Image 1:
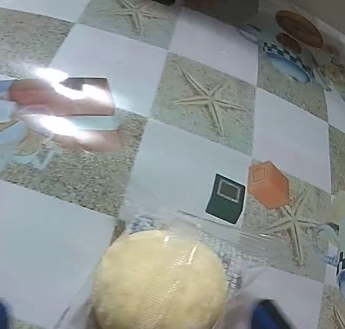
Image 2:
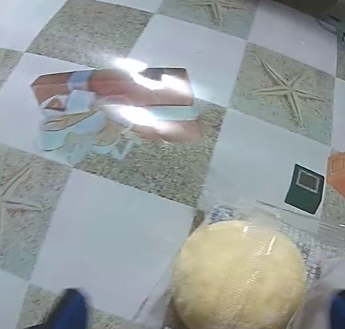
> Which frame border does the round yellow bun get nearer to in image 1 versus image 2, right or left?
Left
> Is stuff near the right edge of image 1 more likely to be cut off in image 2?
Yes
